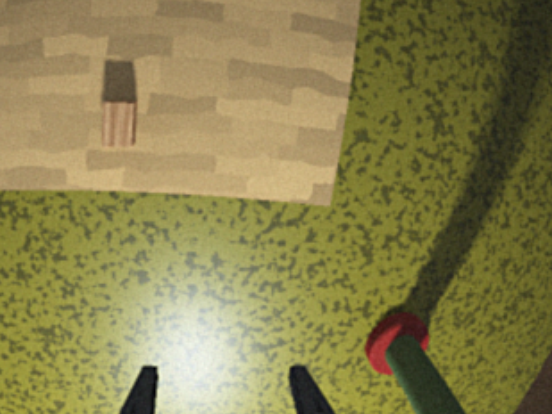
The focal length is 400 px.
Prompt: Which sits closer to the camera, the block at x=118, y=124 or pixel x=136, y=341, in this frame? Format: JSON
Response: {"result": "block at x=118, y=124"}

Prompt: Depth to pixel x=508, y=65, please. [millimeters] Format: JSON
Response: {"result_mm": 410}

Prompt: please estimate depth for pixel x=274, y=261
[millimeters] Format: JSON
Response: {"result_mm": 427}

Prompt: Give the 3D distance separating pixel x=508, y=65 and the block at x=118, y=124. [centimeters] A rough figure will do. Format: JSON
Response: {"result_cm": 43}

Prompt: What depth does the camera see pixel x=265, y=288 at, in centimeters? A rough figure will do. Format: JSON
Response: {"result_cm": 43}

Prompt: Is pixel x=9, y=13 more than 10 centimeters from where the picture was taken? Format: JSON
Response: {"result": true}

